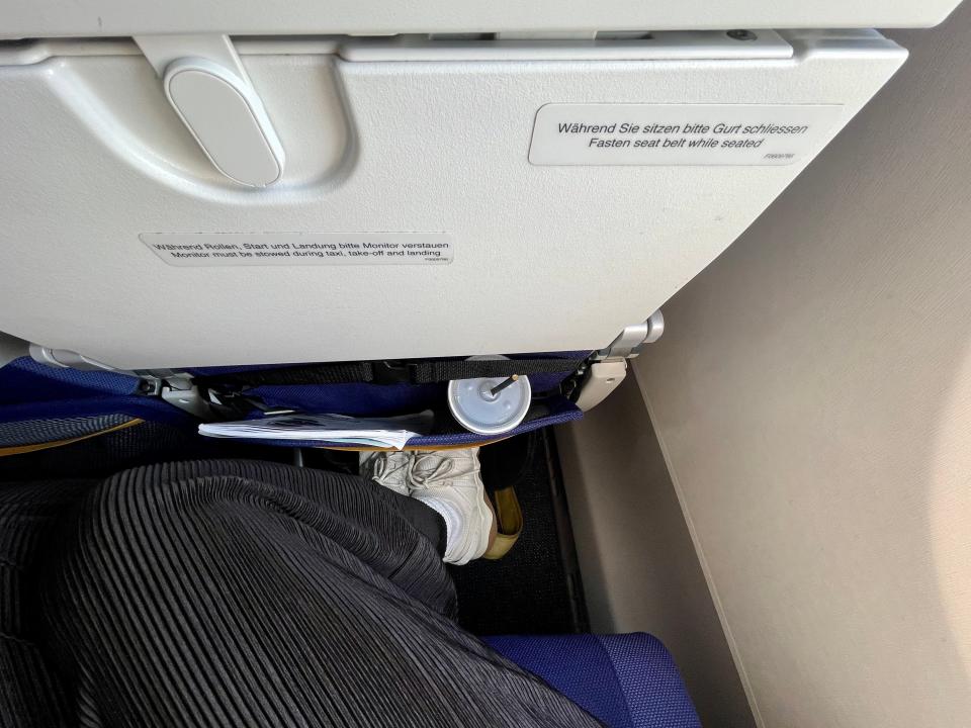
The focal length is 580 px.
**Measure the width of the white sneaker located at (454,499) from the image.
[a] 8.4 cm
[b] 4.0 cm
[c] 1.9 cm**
[a]

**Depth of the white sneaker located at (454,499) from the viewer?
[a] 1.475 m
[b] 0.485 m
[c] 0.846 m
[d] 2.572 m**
[c]

